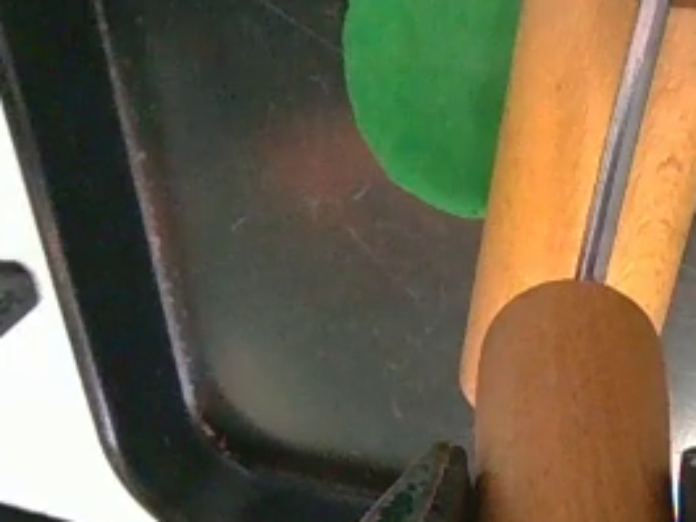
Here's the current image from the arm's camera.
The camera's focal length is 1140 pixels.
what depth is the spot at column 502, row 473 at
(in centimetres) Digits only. 12.8
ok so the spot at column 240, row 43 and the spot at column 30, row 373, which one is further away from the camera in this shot spot at column 30, row 373
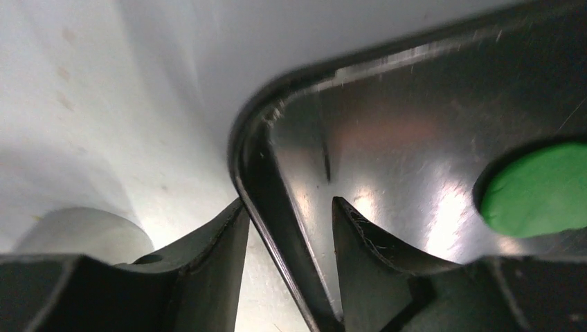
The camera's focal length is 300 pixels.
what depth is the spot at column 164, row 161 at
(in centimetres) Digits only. 14.3
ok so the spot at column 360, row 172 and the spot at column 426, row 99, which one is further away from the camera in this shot spot at column 360, row 172
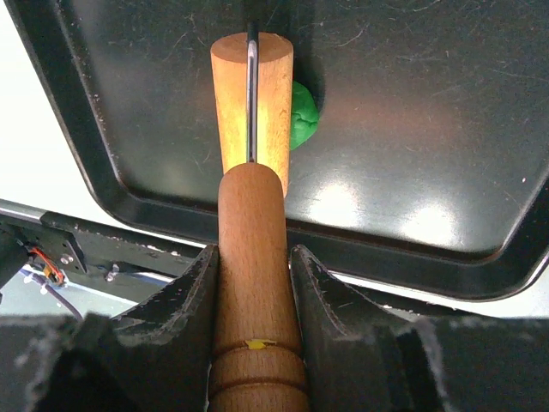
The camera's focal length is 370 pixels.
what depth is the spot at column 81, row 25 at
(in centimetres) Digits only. 23.7
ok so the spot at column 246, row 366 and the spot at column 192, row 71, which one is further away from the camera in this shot spot at column 192, row 71
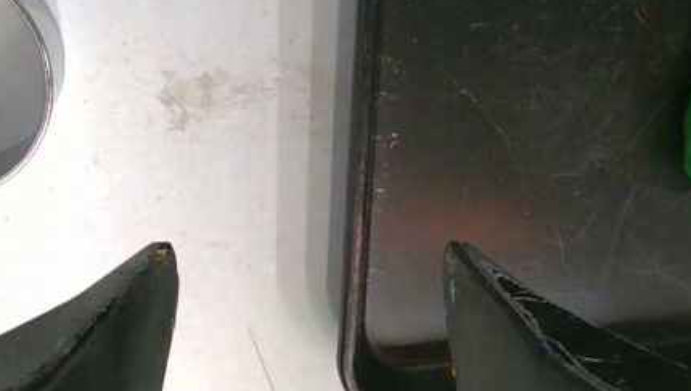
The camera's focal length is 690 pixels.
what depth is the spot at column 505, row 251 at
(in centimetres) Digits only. 28.8
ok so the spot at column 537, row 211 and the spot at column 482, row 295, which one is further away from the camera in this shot spot at column 537, row 211
